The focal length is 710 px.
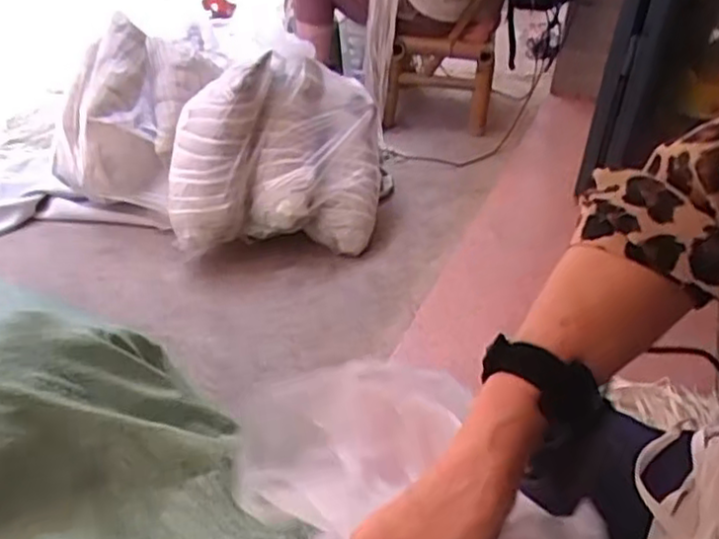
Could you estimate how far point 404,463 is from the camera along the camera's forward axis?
1.460ft

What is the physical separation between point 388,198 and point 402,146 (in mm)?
303

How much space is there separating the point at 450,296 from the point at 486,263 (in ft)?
0.542

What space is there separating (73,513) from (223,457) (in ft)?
0.533

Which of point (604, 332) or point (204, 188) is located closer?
point (604, 332)

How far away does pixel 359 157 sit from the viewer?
5.047 ft

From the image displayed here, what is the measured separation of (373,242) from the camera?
1.493 meters

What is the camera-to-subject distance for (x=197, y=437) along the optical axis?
2.662 feet

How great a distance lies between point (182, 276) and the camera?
136.7 centimetres

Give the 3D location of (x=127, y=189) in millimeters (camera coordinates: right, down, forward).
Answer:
(-504, -175, 1543)

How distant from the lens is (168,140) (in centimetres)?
152.1

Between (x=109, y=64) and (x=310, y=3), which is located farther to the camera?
(x=310, y=3)

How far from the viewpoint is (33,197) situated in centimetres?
161.2

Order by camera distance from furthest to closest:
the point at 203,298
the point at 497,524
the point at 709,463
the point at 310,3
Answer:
the point at 310,3 → the point at 203,298 → the point at 709,463 → the point at 497,524

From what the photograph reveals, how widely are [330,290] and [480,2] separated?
3.076 feet

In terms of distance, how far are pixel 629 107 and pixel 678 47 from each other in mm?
360

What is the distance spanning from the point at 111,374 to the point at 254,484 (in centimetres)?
38.5

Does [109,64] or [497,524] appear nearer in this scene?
[497,524]

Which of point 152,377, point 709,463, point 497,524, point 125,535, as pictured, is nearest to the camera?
point 497,524

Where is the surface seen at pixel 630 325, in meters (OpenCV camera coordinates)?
(0.144, 0.030, 0.378)

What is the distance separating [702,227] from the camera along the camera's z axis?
354 mm

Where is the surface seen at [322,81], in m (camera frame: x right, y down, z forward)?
(-0.081, -0.412, 1.551)

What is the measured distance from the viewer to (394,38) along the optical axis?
1.819 metres
